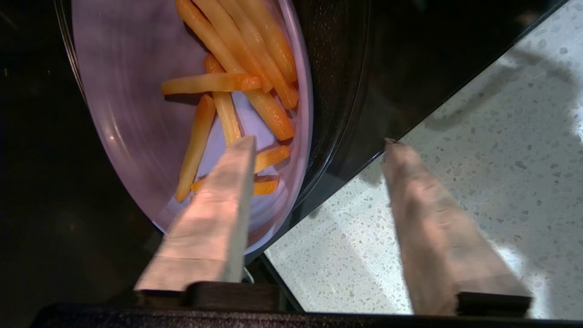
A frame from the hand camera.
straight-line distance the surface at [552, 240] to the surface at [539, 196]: 2.6 centimeters
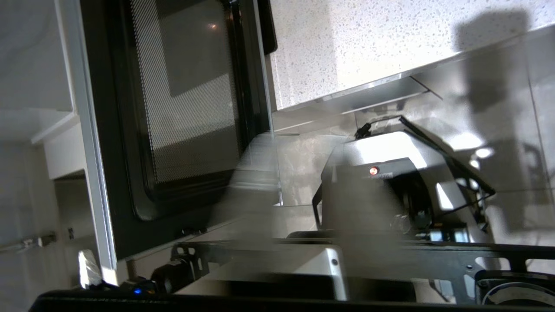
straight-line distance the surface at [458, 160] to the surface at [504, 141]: 15.2 centimeters
